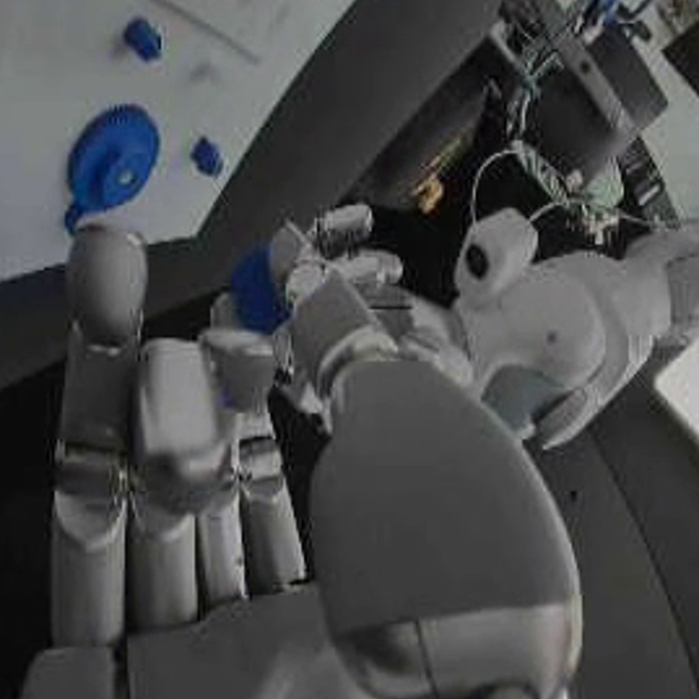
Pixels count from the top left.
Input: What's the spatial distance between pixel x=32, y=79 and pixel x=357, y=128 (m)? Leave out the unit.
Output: 0.447
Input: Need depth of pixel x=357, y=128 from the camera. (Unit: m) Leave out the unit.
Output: 0.487
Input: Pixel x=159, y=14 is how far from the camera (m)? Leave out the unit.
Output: 0.131
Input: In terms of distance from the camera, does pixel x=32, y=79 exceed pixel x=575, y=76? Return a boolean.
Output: false
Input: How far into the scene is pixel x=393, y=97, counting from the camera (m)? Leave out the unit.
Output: 0.489
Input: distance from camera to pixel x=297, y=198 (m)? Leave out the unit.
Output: 0.528
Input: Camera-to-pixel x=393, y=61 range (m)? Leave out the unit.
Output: 0.391
